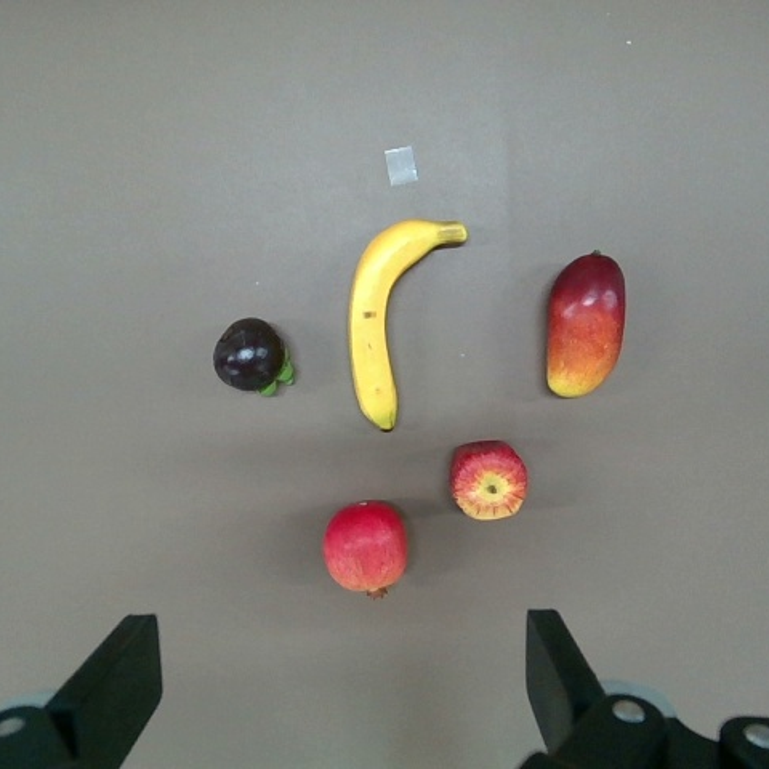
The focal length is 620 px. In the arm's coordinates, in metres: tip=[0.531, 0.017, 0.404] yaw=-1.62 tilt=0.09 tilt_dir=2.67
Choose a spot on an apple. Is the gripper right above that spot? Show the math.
Apple: pixel (489, 471)
Going straight down, the gripper lands at: (391, 387)
Offset right in the image ≈ 0.082 m
Offset up in the image ≈ -0.068 m
Image right, in the arm's axes = (cos(yaw), sin(yaw)) = (cos(-1.62), sin(-1.62)) = (-0.049, -0.999)
Image up, in the arm's axes = (-sin(yaw), cos(yaw)) = (0.999, -0.049)
Move = offset right × image right + offset up × image up = 0.082 × (-0.049, -0.999) + (-0.068) × (0.999, -0.049) = (-0.072, -0.079) m
Goal = tip + move = (0.531, 0.017) + (-0.072, -0.079) = (0.459, -0.062) m
Distance to move = √((-0.072)² + (-0.079)²) = 0.107 m
Lined up (within 0.02 m)? 0.107 ≥ 0.02, so no
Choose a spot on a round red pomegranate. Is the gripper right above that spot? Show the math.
Round red pomegranate: pixel (366, 535)
Going straight down, the gripper lands at: (391, 387)
Offset right in the image ≈ -0.022 m
Offset up in the image ≈ -0.125 m
Image right, in the arm's axes = (cos(yaw), sin(yaw)) = (cos(-1.62), sin(-1.62)) = (-0.049, -0.999)
Image up, in the arm's axes = (-sin(yaw), cos(yaw)) = (0.999, -0.049)
Move = offset right × image right + offset up × image up = -0.022 × (-0.049, -0.999) + (-0.125) × (0.999, -0.049) = (-0.124, 0.028) m
Goal = tip + move = (0.531, 0.017) + (-0.124, 0.028) = (0.407, 0.045) m
Distance to move = √((-0.124)² + 0.028²) = 0.127 m
Lined up (within 0.02 m)? 0.127 ≥ 0.02, so no
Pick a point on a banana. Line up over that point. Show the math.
Banana: pixel (407, 241)
Going straight down, the gripper lands at: (391, 387)
Offset right in the image ≈ 0.016 m
Offset up in the image ≈ 0.124 m
Image right, in the arm's axes = (cos(yaw), sin(yaw)) = (cos(-1.62), sin(-1.62)) = (-0.049, -0.999)
Image up, in the arm's axes = (-sin(yaw), cos(yaw)) = (0.999, -0.049)
Move = offset right × image right + offset up × image up = 0.016 × (-0.049, -0.999) + 0.124 × (0.999, -0.049) = (0.123, -0.022) m
Goal = tip + move = (0.531, 0.017) + (0.123, -0.022) = (0.654, -0.005) m
Distance to move = √(0.123² + (-0.022)²) = 0.125 m
Lined up already (within 0.02 m)? 0.125 ≥ 0.02, so no
